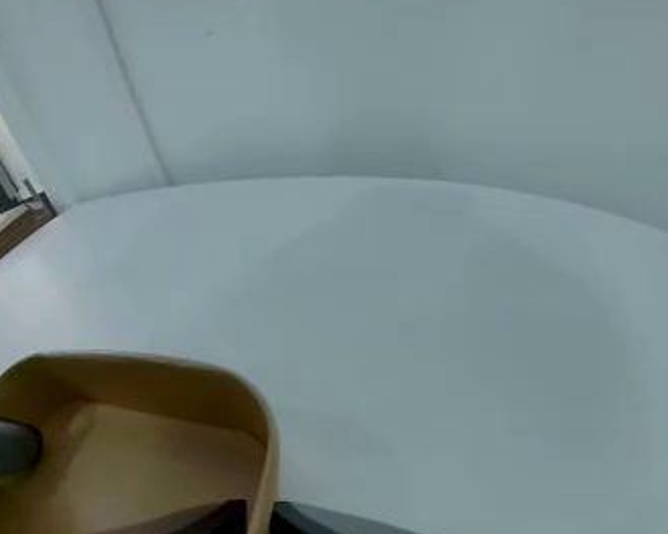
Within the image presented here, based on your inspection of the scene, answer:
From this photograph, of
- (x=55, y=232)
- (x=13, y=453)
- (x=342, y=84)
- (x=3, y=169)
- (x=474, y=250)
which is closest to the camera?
(x=13, y=453)

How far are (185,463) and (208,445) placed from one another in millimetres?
14

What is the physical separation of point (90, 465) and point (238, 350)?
10.9 centimetres

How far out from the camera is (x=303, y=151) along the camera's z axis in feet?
1.51

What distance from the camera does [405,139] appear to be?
0.42 m

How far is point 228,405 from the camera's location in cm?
11.4

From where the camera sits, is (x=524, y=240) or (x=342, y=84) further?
(x=342, y=84)

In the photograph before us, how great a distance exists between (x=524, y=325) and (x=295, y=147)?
1.273 ft

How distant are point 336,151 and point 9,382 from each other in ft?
1.47

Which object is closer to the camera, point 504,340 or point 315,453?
point 315,453

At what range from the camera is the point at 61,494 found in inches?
3.44

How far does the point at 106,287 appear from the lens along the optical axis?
0.26 meters

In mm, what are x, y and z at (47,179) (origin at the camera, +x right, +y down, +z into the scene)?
(-631, -249, 537)

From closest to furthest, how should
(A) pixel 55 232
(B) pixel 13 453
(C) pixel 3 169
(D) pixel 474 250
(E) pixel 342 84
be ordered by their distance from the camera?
(B) pixel 13 453
(D) pixel 474 250
(E) pixel 342 84
(A) pixel 55 232
(C) pixel 3 169

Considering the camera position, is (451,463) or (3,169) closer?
(451,463)

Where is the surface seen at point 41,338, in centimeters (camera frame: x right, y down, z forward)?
(-27.7, 5.1, 20.7)

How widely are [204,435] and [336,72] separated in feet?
1.41

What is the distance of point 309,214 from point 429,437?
0.24 metres

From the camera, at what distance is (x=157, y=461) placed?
10.6cm

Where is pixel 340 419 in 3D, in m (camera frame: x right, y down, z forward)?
(0.005, 0.072, 0.136)

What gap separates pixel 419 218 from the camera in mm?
288

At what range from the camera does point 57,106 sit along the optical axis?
0.45 m

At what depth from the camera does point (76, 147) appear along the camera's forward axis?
497 mm
